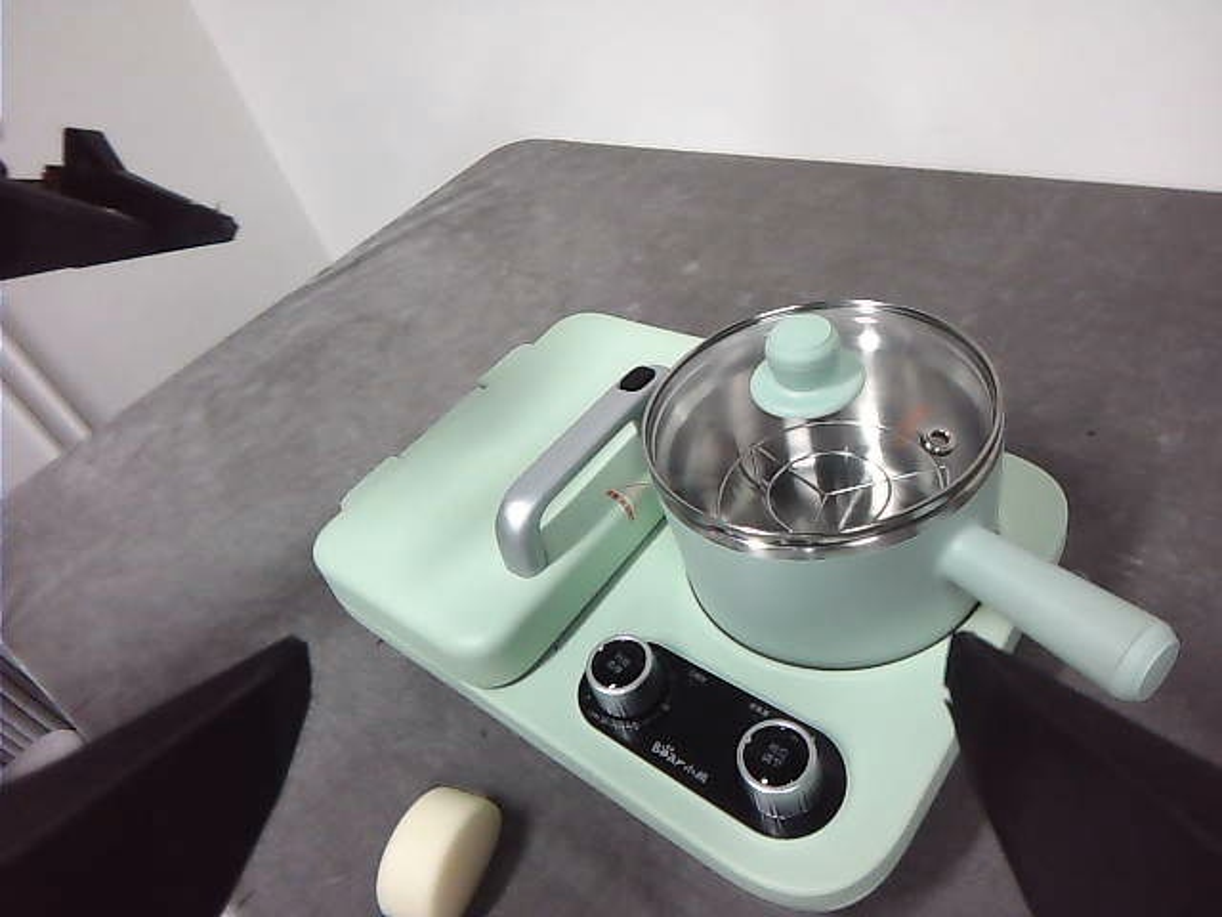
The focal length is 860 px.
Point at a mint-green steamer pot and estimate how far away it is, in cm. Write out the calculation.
Pixel: (821, 440)
Edges: (829, 667), (865, 302)
Apparent size = √((865 − 829)² + (667 − 302)²) = 367 px
Physical size ≈ 17.2 cm
Distance = focal length × physical size ÷ apparent size = 860 × 17.2 ÷ 367 = 40.3 cm
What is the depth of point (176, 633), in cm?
59.9
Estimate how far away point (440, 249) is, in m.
0.928
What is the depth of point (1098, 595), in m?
0.311
